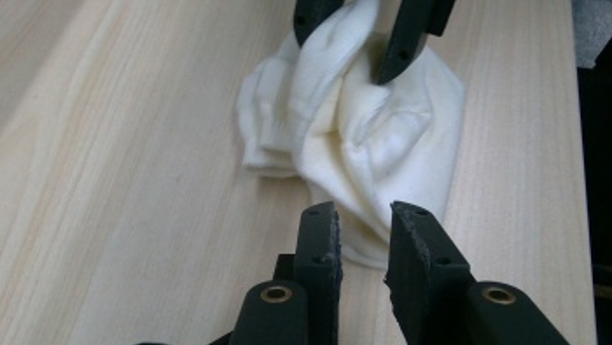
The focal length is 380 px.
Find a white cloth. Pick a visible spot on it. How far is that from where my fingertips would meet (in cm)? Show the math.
Where the fingertips would meet: pixel (362, 233), depth: about 11.4 cm
White cloth: pixel (350, 133), depth: about 10.0 cm
Ahead = object depth - fingertip depth = 10.0 - 11.4 = -1.4 cm
Right of the fingertips: about -0.4 cm
Down from the fingertips: about -2.7 cm
Total distance = sqrt(ahead^2 + right^2 + down^2) = sqrt((-1.4)^2 + (-0.4)^2 + (-2.7)^2) = 3.1 cm
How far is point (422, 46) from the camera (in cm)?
12.0
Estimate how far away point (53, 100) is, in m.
0.160
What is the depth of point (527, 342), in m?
0.055
